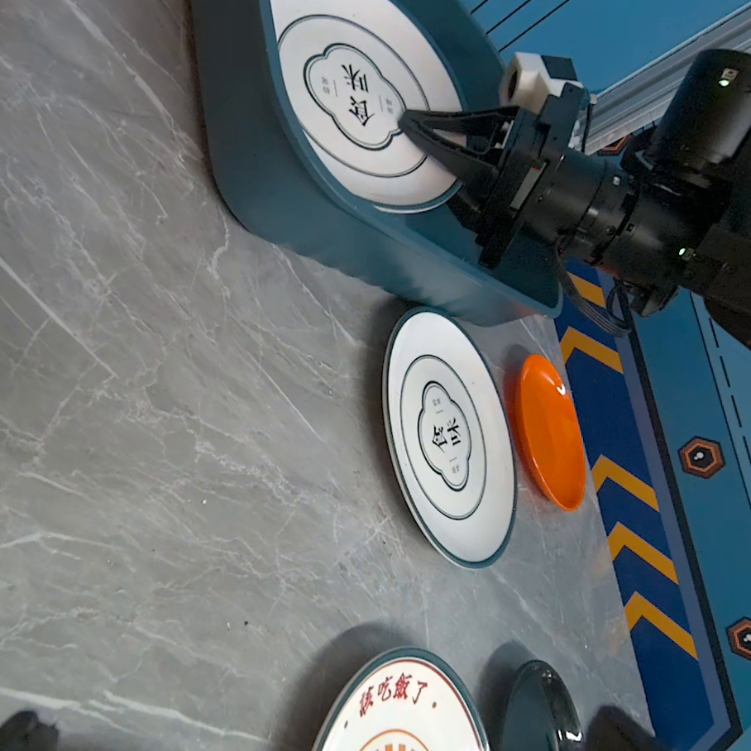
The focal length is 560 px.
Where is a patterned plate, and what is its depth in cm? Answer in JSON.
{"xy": [447, 424], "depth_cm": 42.9}
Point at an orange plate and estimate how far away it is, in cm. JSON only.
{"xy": [546, 424], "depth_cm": 57.8}
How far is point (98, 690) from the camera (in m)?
0.202
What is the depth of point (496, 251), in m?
0.398
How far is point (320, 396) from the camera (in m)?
0.331
